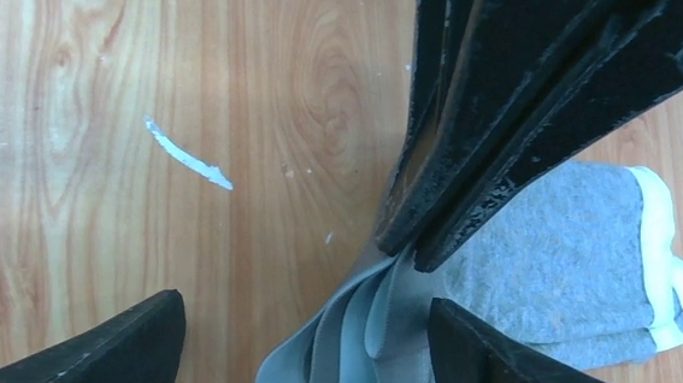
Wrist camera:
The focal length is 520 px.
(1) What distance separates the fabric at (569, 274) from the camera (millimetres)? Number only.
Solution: 218
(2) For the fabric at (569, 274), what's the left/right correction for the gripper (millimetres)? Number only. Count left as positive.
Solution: -109
